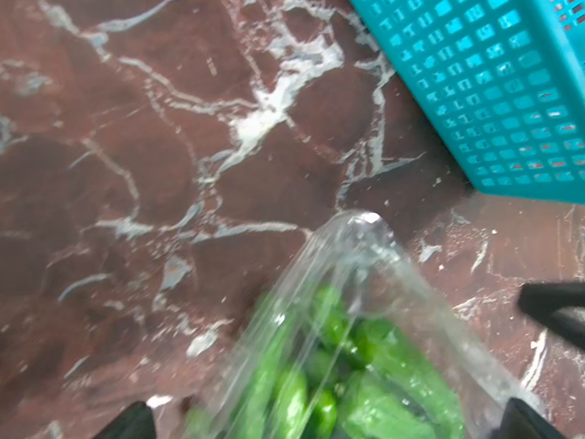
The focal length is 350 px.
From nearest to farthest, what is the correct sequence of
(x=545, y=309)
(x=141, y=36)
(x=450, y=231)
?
(x=545, y=309) < (x=141, y=36) < (x=450, y=231)

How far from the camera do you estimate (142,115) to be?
6.33 inches

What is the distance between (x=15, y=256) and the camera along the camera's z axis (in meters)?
0.14

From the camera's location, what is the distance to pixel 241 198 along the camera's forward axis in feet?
0.58

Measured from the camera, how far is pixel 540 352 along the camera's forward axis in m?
0.29

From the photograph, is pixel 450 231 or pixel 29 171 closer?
pixel 29 171

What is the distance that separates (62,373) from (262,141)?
12.3cm

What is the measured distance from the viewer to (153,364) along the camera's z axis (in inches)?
5.97

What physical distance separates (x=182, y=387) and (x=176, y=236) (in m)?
0.06

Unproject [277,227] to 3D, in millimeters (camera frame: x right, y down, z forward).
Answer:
(-7, 4, 185)

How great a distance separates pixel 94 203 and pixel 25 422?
0.244 ft

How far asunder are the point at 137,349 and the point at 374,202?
0.15m

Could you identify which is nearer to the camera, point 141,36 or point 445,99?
point 141,36

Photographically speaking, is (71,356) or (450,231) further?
(450,231)

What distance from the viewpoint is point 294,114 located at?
19.8 centimetres

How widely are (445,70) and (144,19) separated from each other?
0.538ft

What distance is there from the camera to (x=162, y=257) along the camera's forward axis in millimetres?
158

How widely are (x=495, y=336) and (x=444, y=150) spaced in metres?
0.14

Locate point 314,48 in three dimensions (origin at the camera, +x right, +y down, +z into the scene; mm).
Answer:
(14, -96, 210)

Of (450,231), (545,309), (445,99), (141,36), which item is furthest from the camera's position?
(450,231)

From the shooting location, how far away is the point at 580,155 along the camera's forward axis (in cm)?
17.9

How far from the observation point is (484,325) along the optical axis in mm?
258

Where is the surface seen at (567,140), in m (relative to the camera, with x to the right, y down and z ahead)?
(0.151, -0.041, 0.179)
